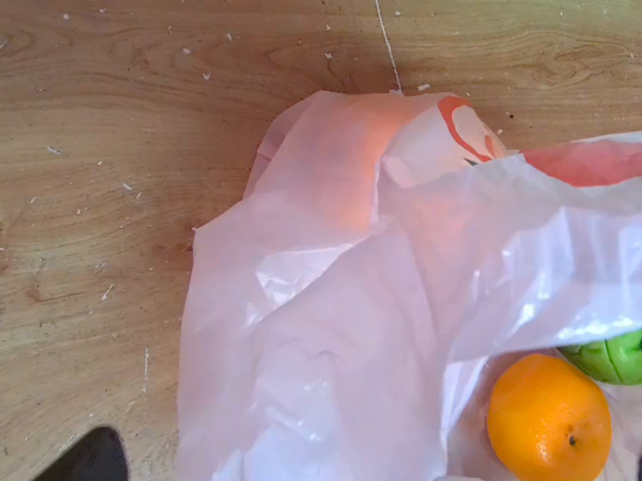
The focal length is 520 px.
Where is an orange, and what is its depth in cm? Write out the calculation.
Location: (547, 404)
Edge pixels: (507, 467), (593, 382)
Size in the image = sqrt((593 - 507)**2 + (467 - 382)**2) = 121 px
Actual size ~ 6.3 cm
Depth = focal length * actual size / size in the image = 520 * 6.3 / 121 = 27.1 cm
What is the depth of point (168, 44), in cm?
30.4
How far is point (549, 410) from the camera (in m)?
0.27
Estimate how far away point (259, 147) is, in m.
0.31
